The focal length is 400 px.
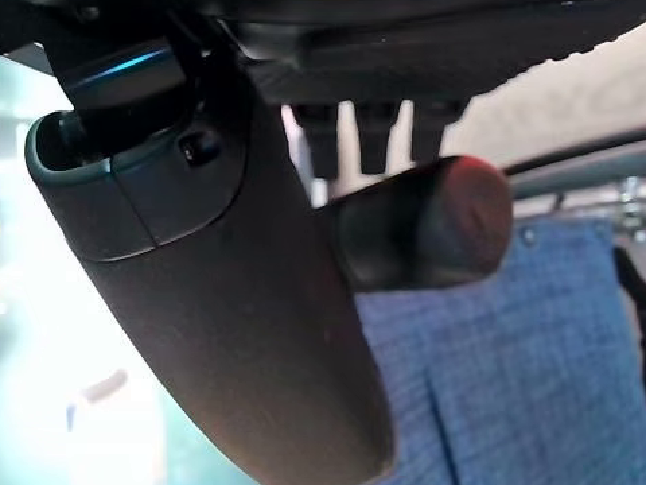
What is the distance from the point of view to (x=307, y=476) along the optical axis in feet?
0.277

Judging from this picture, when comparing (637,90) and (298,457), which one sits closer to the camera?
(298,457)

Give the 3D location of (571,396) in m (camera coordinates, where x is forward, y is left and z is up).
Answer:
(0.356, -0.216, -0.134)

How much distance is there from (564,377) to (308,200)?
0.379 metres

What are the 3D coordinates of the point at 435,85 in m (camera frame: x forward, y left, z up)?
(0.072, -0.020, 0.028)

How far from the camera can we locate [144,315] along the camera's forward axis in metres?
0.065

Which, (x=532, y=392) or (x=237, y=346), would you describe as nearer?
(x=237, y=346)

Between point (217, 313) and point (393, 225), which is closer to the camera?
point (217, 313)

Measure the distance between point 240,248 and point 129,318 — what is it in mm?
22

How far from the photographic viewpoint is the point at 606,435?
1.198 feet

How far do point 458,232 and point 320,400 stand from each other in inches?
1.83

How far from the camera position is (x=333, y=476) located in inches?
3.33

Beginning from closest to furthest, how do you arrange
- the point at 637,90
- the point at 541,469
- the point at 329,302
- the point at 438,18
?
1. the point at 438,18
2. the point at 329,302
3. the point at 541,469
4. the point at 637,90

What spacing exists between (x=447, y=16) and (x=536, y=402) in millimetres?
360

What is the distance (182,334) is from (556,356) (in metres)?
0.382

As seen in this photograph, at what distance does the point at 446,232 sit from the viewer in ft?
0.299

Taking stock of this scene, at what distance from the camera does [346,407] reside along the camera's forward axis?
0.078 metres

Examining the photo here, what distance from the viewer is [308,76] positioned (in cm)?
7.2

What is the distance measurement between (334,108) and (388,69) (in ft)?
0.197

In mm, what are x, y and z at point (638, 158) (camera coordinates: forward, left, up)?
(348, -273, 73)

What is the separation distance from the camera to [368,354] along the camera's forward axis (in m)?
0.081

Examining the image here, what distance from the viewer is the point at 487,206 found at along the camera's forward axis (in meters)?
0.094

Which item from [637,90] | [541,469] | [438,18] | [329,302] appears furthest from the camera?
[637,90]
